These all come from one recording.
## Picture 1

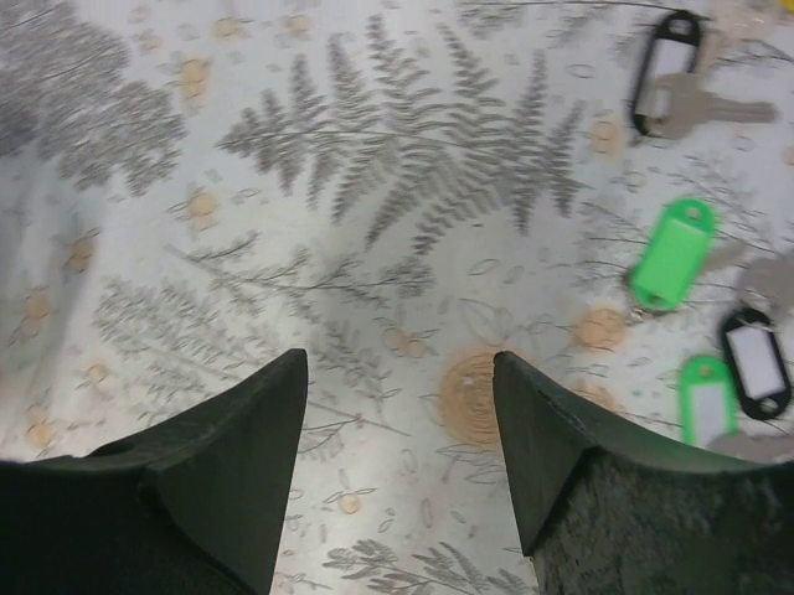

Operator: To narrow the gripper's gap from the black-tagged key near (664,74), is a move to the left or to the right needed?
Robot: right
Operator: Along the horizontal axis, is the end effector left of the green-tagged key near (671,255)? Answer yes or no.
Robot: yes
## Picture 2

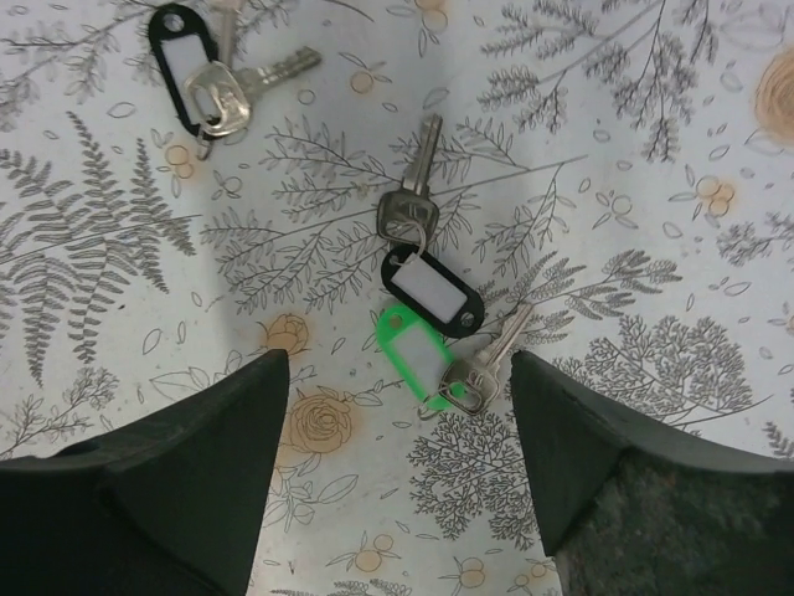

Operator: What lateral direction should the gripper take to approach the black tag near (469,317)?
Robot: right
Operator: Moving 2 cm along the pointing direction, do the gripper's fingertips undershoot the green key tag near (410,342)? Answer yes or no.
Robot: yes
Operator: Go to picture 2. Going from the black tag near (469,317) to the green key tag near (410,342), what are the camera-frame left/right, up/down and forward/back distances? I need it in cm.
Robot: 2.5 cm left, then 1.0 cm down, then 0.1 cm back
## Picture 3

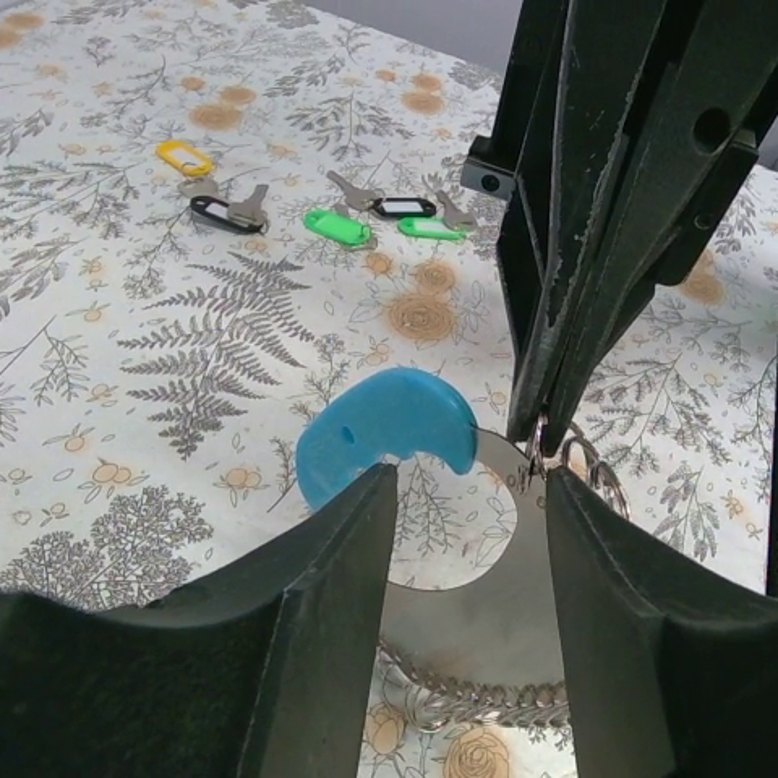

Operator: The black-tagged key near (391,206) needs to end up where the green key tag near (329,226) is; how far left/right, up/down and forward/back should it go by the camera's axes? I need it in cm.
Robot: 3.9 cm left, then 2.0 cm down, then 2.3 cm back
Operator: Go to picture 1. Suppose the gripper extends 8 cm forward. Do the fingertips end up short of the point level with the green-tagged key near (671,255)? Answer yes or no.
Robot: no
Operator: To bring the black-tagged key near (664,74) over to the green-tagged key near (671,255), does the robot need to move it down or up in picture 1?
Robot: down
